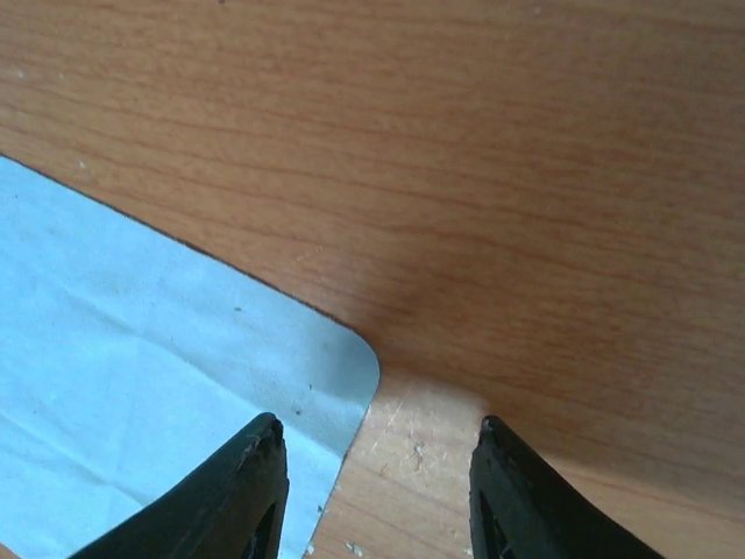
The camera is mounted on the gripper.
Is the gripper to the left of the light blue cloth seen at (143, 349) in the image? no
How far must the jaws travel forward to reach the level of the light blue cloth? The light blue cloth is 2.9 cm ahead.
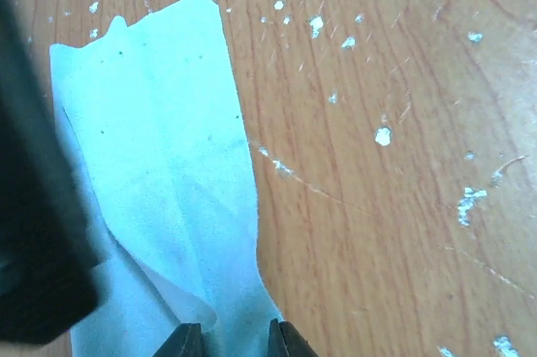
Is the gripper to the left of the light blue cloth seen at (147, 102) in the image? no
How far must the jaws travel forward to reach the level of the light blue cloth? The light blue cloth is 5.9 cm ahead.
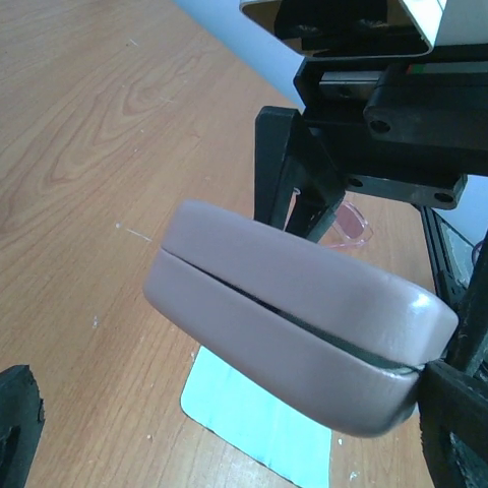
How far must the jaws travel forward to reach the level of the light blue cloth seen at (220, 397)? The light blue cloth seen at (220, 397) is 14.9 cm ahead.
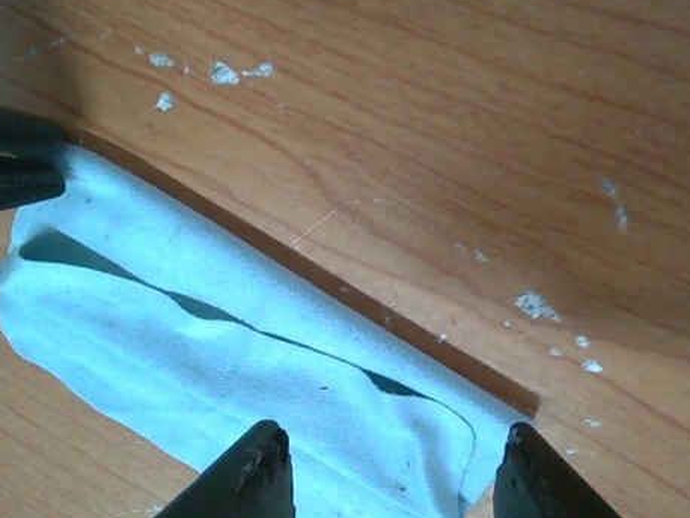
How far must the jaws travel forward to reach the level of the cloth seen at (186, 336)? The cloth is 4.7 cm ahead.
